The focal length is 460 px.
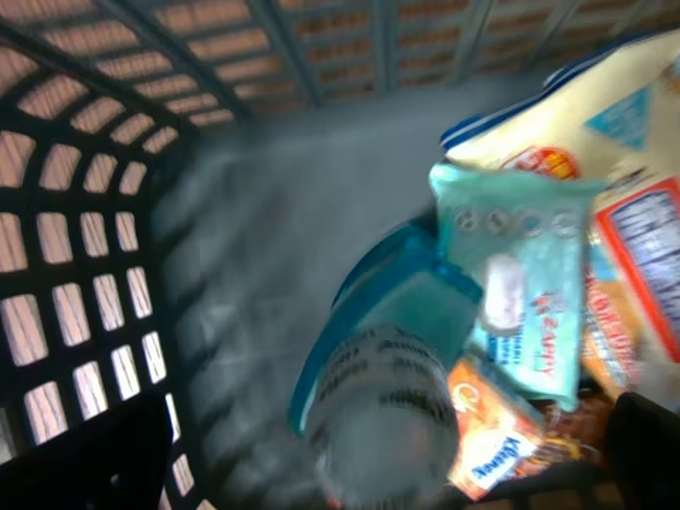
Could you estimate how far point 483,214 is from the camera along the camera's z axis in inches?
8.81

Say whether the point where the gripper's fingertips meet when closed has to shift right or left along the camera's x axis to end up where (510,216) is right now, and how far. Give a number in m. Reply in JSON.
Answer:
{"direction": "right", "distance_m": 0.076}

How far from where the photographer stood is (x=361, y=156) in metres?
0.258

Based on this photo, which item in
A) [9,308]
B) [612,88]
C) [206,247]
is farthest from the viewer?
[206,247]

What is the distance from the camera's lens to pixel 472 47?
197mm

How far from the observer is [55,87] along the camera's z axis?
17.3 centimetres

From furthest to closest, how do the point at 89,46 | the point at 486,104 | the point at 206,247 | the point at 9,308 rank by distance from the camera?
the point at 206,247, the point at 486,104, the point at 9,308, the point at 89,46

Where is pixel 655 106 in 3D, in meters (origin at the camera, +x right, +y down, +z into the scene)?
(0.152, -0.072, 0.207)

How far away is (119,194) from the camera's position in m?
0.242

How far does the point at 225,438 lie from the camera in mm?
279

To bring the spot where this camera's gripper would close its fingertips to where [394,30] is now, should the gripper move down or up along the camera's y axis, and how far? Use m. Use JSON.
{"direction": "up", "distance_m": 0.119}

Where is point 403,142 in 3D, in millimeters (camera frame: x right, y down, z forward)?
(36, -63, 254)

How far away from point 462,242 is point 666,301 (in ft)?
0.341

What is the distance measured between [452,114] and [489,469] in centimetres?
18.5

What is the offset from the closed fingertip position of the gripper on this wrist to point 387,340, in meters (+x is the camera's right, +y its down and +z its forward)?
(0.003, -0.014, 0.012)

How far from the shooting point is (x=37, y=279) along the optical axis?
0.192 m

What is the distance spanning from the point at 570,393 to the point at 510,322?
48mm

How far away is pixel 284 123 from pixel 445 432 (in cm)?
20.4

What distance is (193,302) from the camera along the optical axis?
273 millimetres

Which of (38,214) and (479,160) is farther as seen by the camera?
(479,160)

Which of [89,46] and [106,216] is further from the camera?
[106,216]

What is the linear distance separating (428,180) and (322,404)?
18.1 cm

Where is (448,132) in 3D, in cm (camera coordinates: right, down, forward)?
(6.0, -6.7, 24.8)

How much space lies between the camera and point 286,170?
10.38 inches

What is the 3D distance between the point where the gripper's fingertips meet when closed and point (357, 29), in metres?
0.138

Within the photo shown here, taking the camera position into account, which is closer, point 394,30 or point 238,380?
point 394,30
